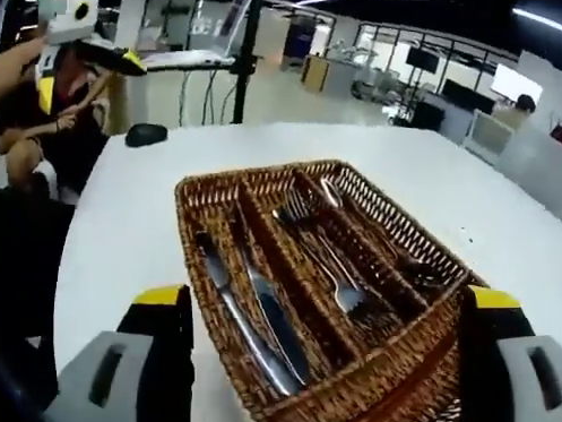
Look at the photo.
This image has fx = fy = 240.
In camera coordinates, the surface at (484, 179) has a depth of 54 centimetres.
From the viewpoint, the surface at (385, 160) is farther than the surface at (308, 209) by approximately 19 centimetres.
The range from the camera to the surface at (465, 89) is 293 centimetres.
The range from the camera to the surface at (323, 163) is 35 centimetres.
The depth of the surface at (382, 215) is 30 centimetres.
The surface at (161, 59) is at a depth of 51 centimetres.
